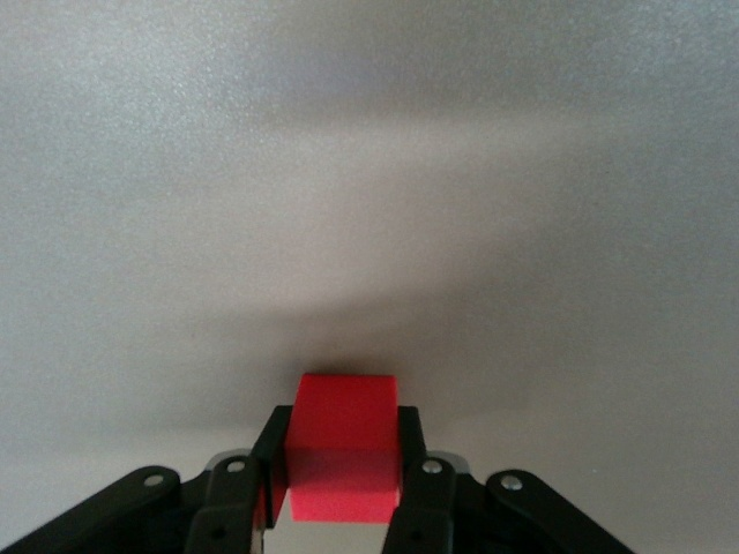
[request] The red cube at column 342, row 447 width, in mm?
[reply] I'd say 34 mm.
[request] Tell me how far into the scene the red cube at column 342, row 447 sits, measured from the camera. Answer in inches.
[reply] 5.2 in.
